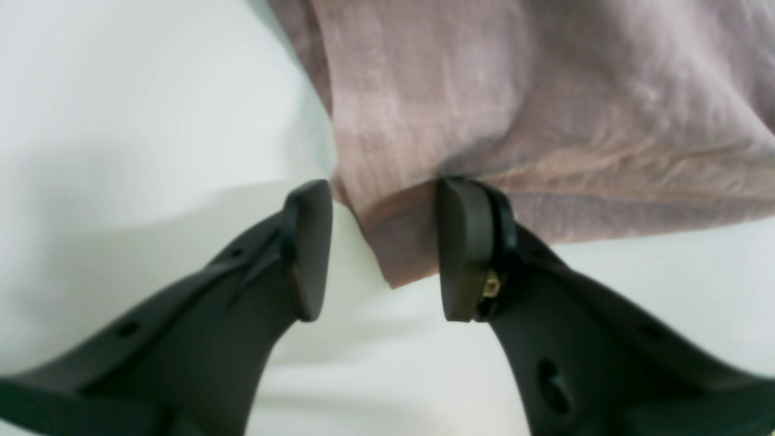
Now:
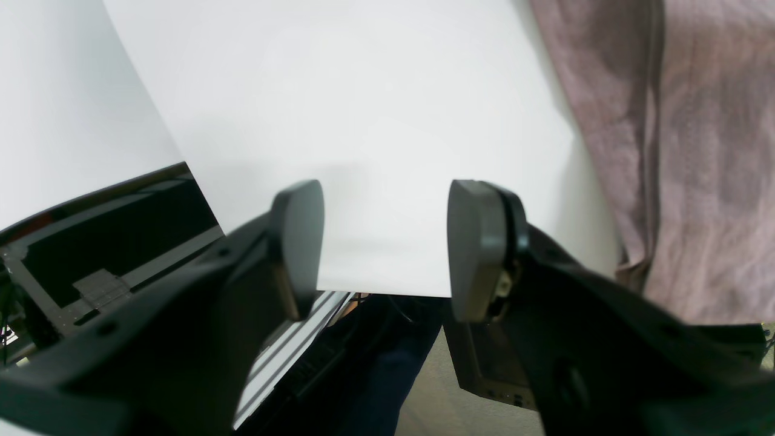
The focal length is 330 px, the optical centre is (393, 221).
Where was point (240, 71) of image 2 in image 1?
out of view
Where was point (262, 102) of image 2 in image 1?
out of view
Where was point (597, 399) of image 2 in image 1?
on the gripper
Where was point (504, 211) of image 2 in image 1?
on the gripper
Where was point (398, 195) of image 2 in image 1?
hidden
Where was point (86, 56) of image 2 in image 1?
out of view
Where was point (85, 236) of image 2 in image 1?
out of view
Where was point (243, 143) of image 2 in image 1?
out of view
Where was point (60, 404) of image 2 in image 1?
on the gripper
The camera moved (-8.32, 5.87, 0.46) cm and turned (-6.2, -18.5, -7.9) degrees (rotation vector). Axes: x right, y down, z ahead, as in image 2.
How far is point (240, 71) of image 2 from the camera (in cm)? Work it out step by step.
Match in image 1: out of view, so can't triangulate
Depth by eye ≈ 23.2 cm
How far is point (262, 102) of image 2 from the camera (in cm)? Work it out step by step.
Match in image 1: out of view, so can't triangulate
Depth by eye ≈ 23.5 cm
